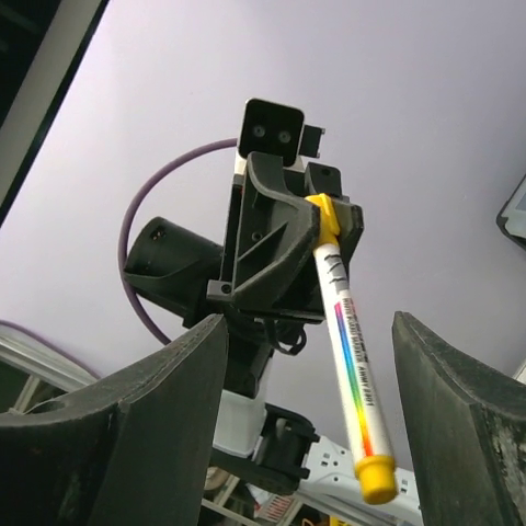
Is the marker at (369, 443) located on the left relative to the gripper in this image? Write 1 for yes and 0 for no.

0

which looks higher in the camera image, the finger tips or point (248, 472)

the finger tips

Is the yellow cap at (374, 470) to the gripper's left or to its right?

right

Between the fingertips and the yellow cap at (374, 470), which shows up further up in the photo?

the fingertips

